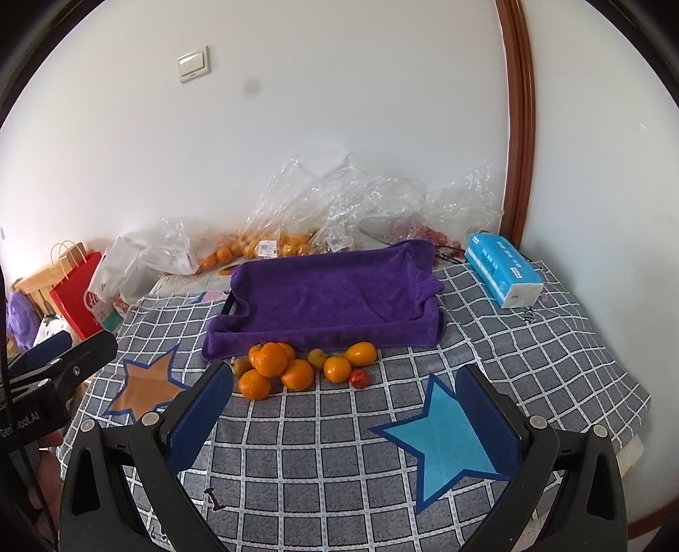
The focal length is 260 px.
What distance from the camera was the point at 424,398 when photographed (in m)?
0.283

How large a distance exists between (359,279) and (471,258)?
0.224 meters

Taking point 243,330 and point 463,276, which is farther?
point 463,276

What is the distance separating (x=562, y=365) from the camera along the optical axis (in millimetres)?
268

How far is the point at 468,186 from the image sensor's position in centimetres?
51.2

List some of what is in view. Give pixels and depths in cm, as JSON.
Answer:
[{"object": "blue star", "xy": [446, 437], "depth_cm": 23.3}, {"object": "grey checked cloth", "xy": [296, 458], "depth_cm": 22.9}, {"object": "purple towel-lined tray", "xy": [331, 297], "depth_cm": 44.3}, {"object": "blue tissue pack", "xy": [502, 274], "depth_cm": 36.9}]

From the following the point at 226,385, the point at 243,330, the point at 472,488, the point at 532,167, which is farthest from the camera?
the point at 532,167

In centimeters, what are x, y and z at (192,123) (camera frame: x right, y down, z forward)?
(-37.8, -41.0, 46.7)

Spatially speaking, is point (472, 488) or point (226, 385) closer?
point (226, 385)

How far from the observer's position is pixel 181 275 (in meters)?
0.561

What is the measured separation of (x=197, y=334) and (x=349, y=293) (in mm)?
274

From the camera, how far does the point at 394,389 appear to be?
0.297 meters

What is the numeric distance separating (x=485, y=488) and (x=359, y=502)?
13.1cm

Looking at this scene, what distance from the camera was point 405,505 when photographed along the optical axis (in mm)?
184

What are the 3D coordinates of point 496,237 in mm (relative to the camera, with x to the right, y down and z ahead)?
(298, -103, 445)

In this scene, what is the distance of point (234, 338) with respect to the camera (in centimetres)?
34.0

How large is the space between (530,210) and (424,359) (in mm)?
539

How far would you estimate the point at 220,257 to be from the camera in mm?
567
